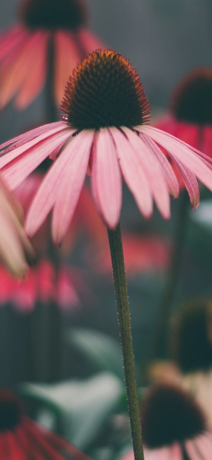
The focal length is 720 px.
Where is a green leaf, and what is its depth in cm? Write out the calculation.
Location: (80, 404)
Opposite edges: (22, 393), (116, 406)
Apparent span = √((116 − 22)² + (406 − 393)²) = 95 px
Actual span ≈ 5.4 cm
Depth = focal length × actual span ÷ apparent span = 720 × 5.4 ÷ 95 = 40.9 cm
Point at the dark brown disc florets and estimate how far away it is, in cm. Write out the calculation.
Location: (105, 94)
Opposite edges: (65, 90), (146, 96)
Apparent span = √((146 − 65)² + (96 − 90)²) = 81 px
Actual span ≈ 3.2 cm
Depth = focal length × actual span ÷ apparent span = 720 × 3.2 ÷ 81 = 28.4 cm
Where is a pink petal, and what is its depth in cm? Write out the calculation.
Location: (71, 183)
Opposite edges: (55, 243), (84, 131)
Apparent span = √((84 − 55)² + (243 − 131)²) = 116 px
Actual span ≈ 3.8 cm
Depth = focal length × actual span ÷ apparent span = 720 × 3.8 ÷ 116 = 23.6 cm
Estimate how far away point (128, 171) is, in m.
0.234
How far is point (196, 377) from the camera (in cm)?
41.9
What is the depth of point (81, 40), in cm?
47.5
